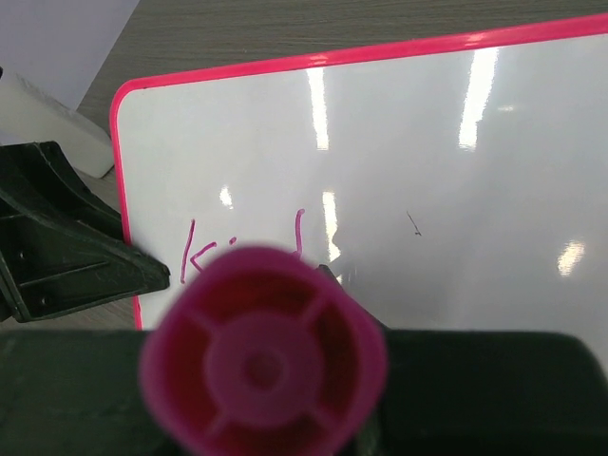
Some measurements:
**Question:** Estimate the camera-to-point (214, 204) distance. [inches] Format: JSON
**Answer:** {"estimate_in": 7.8}

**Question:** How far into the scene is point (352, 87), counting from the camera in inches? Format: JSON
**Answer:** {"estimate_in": 5.9}

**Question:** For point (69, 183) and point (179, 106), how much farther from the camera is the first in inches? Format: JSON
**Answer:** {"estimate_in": 2.0}

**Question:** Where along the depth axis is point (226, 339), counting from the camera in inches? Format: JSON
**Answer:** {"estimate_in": 1.7}

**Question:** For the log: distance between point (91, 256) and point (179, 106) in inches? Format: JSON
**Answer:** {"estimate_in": 4.1}

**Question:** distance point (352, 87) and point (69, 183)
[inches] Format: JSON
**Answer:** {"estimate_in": 8.0}

